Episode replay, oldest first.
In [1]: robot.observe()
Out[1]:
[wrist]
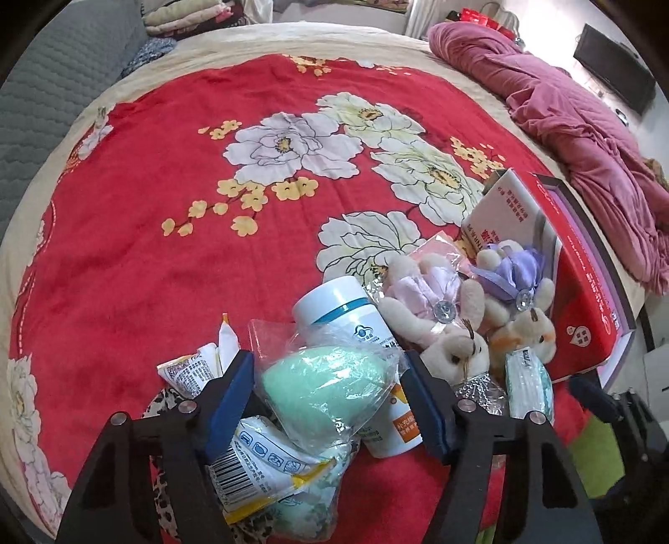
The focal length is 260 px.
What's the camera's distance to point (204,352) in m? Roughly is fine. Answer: about 0.13 metres
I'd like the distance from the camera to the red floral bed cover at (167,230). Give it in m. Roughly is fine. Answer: about 0.19 metres
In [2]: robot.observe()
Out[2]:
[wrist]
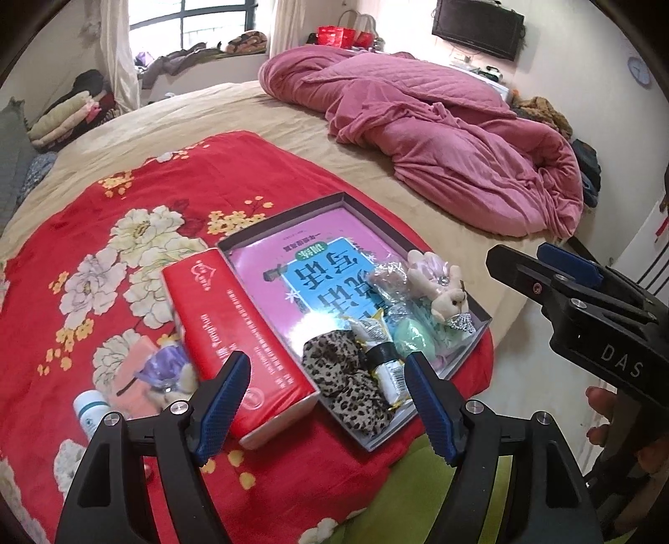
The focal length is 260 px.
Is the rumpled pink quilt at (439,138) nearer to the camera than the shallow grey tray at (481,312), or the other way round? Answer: the shallow grey tray
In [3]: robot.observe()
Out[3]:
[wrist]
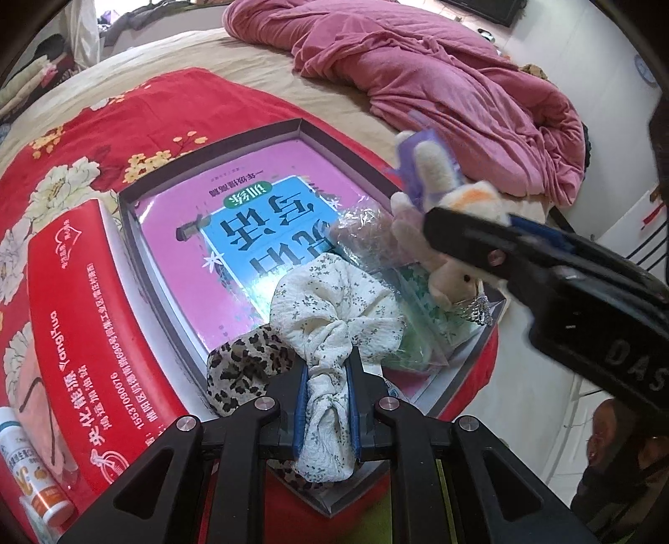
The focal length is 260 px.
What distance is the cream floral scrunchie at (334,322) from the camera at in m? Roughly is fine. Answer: about 0.11 metres
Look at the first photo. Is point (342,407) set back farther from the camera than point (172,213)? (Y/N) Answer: N
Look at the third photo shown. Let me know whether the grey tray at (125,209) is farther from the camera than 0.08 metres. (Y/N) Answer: Y
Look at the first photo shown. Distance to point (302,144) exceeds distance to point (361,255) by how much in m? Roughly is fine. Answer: about 0.07 metres
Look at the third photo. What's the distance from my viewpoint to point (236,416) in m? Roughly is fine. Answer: about 0.07 metres
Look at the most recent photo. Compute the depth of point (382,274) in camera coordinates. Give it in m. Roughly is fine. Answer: about 0.18 metres
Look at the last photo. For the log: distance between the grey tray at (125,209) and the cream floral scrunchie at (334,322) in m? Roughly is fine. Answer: about 0.22 metres
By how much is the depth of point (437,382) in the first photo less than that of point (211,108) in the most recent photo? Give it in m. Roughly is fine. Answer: 0.21 metres
